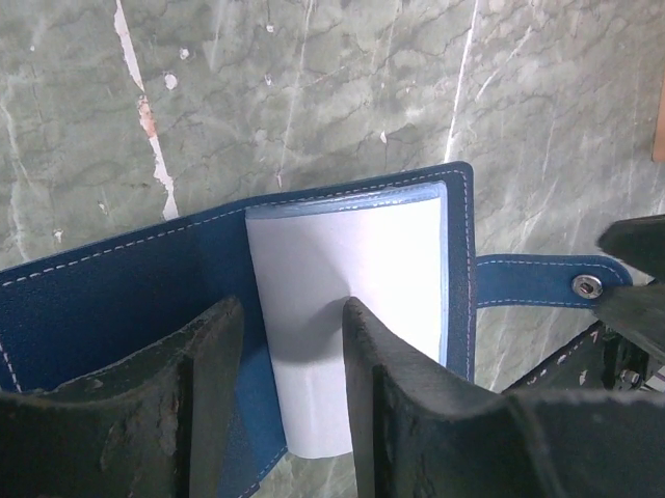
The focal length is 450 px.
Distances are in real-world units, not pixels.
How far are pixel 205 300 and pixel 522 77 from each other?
17.5 cm

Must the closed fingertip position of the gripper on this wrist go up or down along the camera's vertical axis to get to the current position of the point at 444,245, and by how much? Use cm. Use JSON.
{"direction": "up", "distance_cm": 2.0}

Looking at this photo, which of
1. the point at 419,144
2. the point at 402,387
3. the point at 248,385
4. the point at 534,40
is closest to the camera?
the point at 402,387

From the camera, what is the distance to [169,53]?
122mm

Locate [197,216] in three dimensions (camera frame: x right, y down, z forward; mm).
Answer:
(-42, -10, 137)

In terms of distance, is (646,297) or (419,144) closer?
(646,297)

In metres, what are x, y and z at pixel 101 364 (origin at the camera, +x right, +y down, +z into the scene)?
(-0.068, 0.034, 0.127)

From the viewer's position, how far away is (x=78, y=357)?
0.123m

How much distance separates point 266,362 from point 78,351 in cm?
6.4

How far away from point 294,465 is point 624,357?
276 millimetres

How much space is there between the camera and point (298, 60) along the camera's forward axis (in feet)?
0.476

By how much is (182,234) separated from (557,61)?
20.1 cm

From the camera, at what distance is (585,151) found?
0.852 ft

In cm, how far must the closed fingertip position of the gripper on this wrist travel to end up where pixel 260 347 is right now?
2.4

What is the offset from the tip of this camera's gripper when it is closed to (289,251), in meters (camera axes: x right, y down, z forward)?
(0.001, -0.018, -0.004)

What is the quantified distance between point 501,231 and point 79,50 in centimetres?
19.7

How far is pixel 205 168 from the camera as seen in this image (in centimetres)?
13.5

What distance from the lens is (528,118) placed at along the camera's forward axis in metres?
0.222

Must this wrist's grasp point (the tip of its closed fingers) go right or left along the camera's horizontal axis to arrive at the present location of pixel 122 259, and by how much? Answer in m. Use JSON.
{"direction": "left", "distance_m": 0.046}

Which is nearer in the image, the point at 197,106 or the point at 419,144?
the point at 197,106

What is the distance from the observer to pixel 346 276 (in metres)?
0.148

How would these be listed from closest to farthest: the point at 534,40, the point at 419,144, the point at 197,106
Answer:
1. the point at 197,106
2. the point at 419,144
3. the point at 534,40

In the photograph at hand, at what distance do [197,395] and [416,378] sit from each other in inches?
1.68

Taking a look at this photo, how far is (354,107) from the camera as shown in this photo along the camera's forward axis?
6.38 inches

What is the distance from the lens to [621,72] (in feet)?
0.859

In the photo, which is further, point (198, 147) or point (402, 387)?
point (198, 147)

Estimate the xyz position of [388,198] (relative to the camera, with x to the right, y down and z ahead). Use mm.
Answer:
(17, -16, 143)
